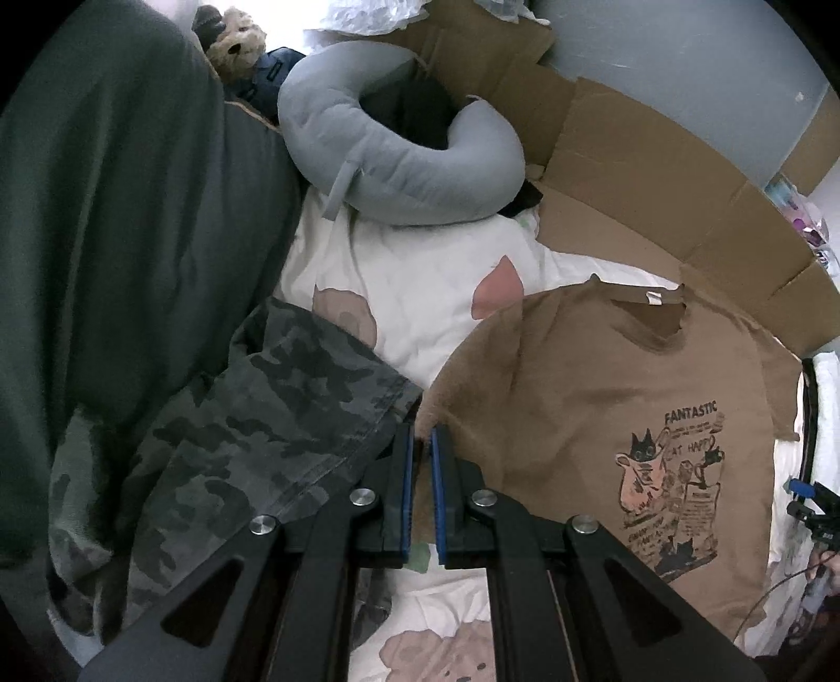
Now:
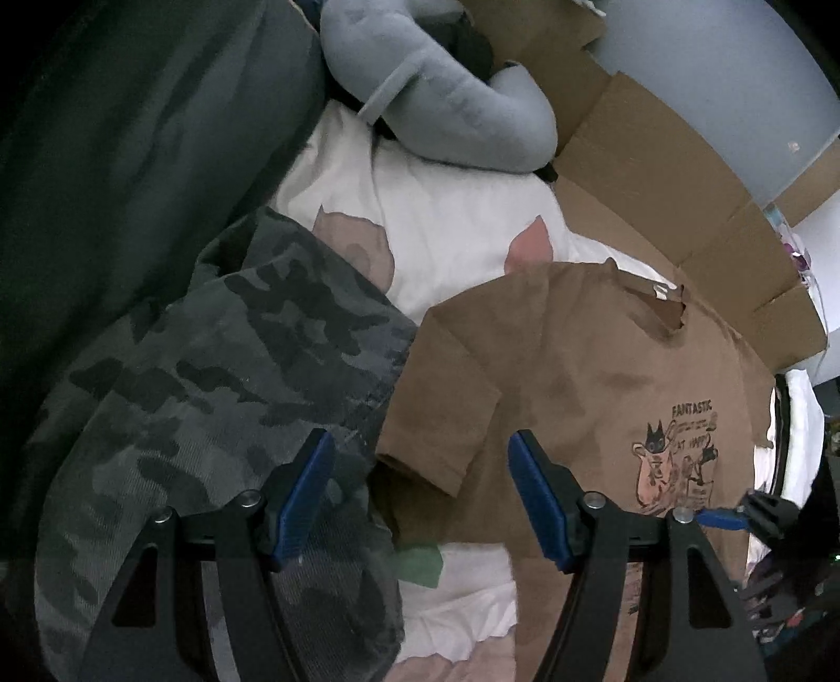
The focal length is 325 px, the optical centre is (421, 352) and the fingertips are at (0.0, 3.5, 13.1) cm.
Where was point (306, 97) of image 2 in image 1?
[282, 199]
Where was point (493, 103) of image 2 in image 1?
[436, 169]
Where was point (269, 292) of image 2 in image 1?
[280, 365]
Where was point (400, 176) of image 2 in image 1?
[374, 247]
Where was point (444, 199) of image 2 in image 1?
[413, 261]
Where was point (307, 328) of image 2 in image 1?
[312, 386]
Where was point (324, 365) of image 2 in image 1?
[327, 411]
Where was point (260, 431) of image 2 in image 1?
[280, 462]
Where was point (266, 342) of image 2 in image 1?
[284, 399]
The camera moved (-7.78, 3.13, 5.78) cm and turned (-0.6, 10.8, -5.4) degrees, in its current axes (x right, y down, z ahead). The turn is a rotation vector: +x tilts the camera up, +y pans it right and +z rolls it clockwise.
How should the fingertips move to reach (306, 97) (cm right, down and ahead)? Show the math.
Match in image 1: (282, 199)
Lens distortion: too large to triangulate
Depth by eye ≈ 17.9 cm
Right of the camera ≈ -8.8 cm
Down from the camera ≈ -19.5 cm
Offset = (right, down, depth) - fingertips = (-8.8, -19.5, 17.9) - (0.0, 3.5, 13.1) = (-8.8, -23.0, 4.8) cm
Between the fingers? no
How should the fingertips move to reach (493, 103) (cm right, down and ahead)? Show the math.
Match in image 1: (436, 169)
Lens distortion: too large to triangulate
Depth by eye ≈ 19.8 cm
Right of the camera ≈ 5.7 cm
Down from the camera ≈ -19.8 cm
Offset = (right, down, depth) - fingertips = (5.7, -19.8, 19.8) - (0.0, 3.5, 13.1) = (5.7, -23.3, 6.7) cm
Between the fingers? no
